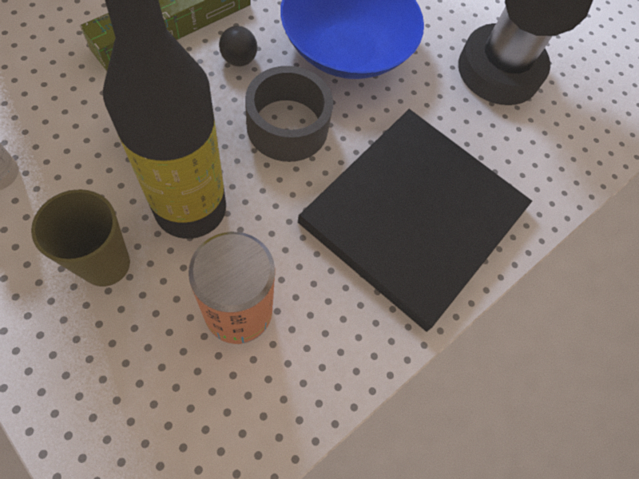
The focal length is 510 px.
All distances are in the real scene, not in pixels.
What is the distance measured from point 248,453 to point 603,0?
0.77m

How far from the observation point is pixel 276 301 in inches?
20.10

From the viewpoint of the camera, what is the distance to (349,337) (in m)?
0.50

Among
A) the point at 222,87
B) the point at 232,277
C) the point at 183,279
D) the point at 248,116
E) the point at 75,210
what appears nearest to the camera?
the point at 232,277

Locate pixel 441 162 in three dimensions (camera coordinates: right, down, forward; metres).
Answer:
(0.136, -0.086, 0.573)

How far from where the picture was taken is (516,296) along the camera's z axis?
4.383 ft

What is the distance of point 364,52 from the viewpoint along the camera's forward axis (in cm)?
64.7

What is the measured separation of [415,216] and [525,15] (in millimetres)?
237

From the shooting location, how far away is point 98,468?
1.431 feet

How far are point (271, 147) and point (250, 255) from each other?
19.5cm

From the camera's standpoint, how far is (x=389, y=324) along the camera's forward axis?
51.3 cm

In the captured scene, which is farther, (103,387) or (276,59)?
(276,59)

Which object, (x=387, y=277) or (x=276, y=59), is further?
(x=276, y=59)

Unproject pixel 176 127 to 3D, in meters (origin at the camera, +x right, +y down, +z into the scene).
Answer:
(-0.101, -0.079, 0.359)

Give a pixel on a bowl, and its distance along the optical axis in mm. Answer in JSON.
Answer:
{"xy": [353, 33], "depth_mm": 658}

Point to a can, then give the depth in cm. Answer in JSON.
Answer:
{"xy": [233, 286], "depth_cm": 38.6}

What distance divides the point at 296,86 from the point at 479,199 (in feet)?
0.79

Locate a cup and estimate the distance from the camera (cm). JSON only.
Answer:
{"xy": [81, 235], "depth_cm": 48.4}

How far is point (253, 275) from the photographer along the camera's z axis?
1.282 feet

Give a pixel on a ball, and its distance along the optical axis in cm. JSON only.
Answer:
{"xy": [238, 45], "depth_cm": 58.5}

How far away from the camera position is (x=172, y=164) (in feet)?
1.30
